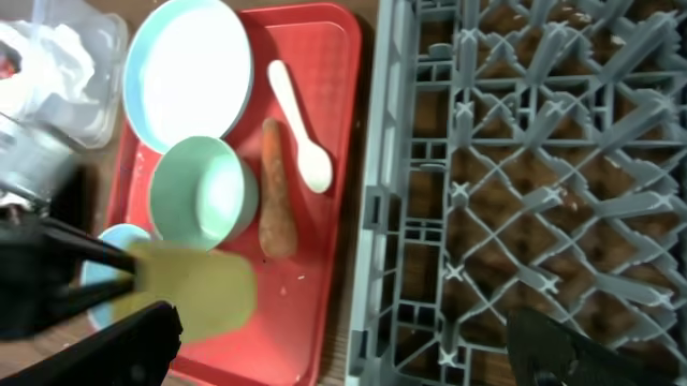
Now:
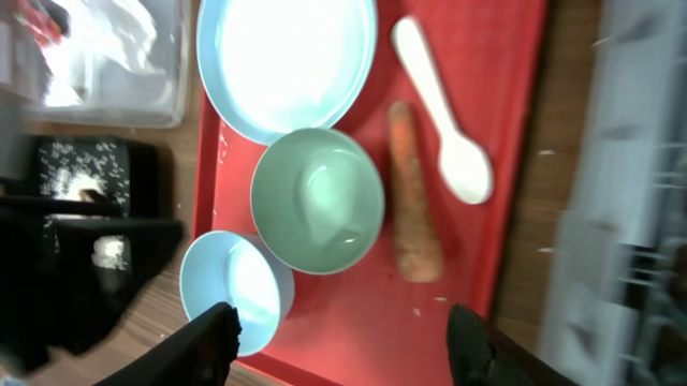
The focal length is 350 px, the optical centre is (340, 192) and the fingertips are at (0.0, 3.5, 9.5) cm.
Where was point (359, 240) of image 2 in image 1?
[234, 227]
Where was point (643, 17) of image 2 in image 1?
[389, 55]
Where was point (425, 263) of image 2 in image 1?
[278, 238]
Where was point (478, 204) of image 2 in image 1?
[322, 192]
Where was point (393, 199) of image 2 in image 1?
[261, 193]
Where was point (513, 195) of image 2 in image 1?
[348, 185]
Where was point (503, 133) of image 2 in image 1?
[340, 140]
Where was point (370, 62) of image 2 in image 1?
[251, 90]
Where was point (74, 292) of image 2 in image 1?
out of view
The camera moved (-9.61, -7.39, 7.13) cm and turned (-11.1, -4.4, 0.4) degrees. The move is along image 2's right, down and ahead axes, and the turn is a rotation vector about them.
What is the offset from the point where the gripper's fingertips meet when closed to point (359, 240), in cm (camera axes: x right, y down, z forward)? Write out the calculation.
In image 1: (234, 227)
Lens distortion: small
With the camera's turn undone = (234, 227) rotated by (11.1, 4.4, -0.4) degrees = (263, 160)
Parallax in x = 263 - 359 = -96 px
Pixels from centre = 263 - 340 = -77 px
Depth = (focal length · move right - pixels from centre · move ahead) / parallax = (350 · (-9.61) - (-77) · 7.13) / (-96) = (-3363.5 - (-549.01)) / (-96) = -2814.49 / (-96) = 29.3 cm
Right of the camera = (x - centre x) · depth / focal length = (359 - 340) · 29.3 / 350 = 1.6 cm
Down from the camera = (y - centre y) · depth / focal length = (240 - 192) · 29.3 / 350 = 4.0 cm
From the fingertips = (right, down, depth) - fingertips = (1.6, 4.0, 29.3) - (0.0, 3.5, 9.5) = (1.6, 0.5, 19.8) cm
Between the fingers? no
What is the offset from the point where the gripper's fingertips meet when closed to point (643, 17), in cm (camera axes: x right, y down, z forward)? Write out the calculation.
In image 1: (389, 55)
Lens distortion: small
With the camera's turn undone = (389, 55) rotated by (11.1, 4.4, -0.4) degrees = (422, -34)
Parallax in x = 422 - 643 = -221 px
Pixels from centre = 422 - 340 = 82 px
Depth = (focal length · move right - pixels from centre · move ahead) / parallax = (350 · (-9.61) - 82 · 7.13) / (-221) = (-3363.5 - 584.66) / (-221) = -3948.16 / (-221) = 17.9 cm
Right of the camera ≈ 15.7 cm
Down from the camera ≈ -9.1 cm
From the fingertips = (right, down, depth) - fingertips = (15.7, -9.1, 17.9) - (0.0, 3.5, 9.5) = (15.7, -12.6, 8.4) cm
Between the fingers? no
